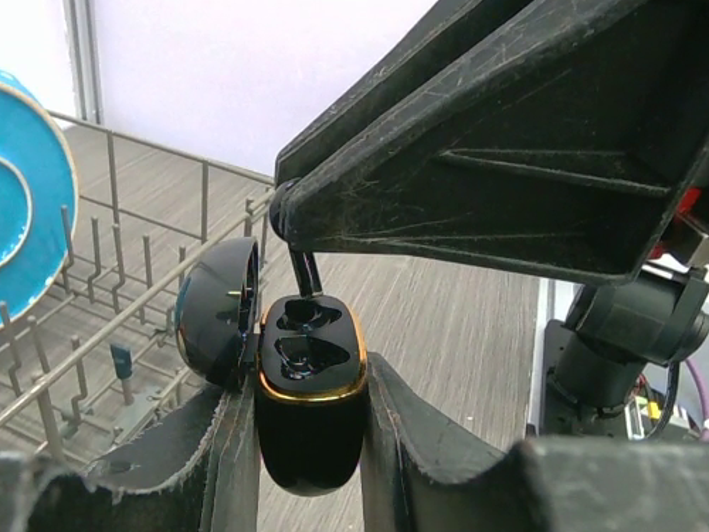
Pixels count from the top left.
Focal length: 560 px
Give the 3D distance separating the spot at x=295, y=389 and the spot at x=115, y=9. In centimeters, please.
approx. 86 centimeters
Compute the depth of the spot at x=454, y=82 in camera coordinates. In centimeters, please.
approx. 11 centimeters
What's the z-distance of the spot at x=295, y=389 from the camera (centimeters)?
approx. 11 centimeters
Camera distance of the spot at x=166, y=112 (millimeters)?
approx. 848 millimeters
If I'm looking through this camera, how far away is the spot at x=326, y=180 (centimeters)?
approx. 12 centimeters
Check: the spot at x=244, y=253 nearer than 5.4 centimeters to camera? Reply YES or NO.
NO
